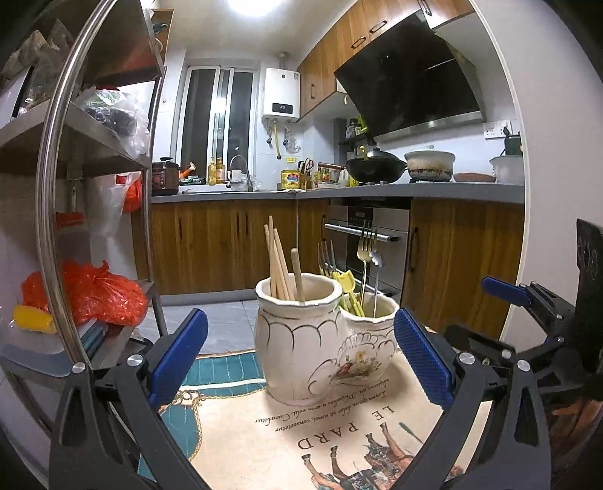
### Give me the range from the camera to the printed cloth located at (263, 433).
17.1 centimetres

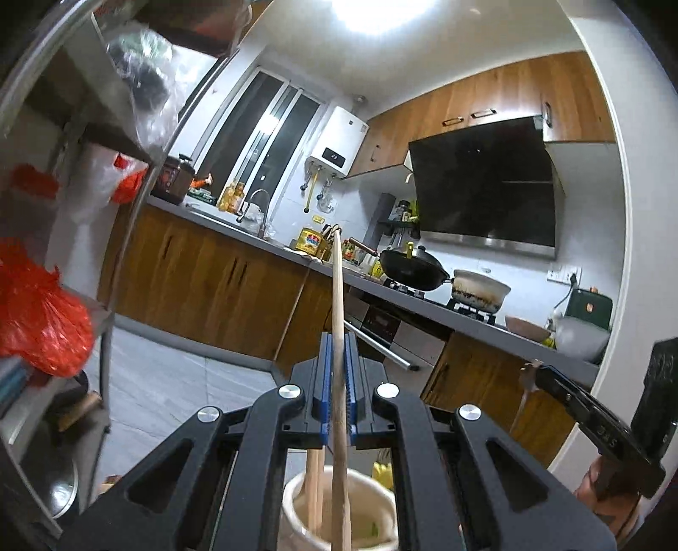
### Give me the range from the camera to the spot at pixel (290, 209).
203.4 centimetres

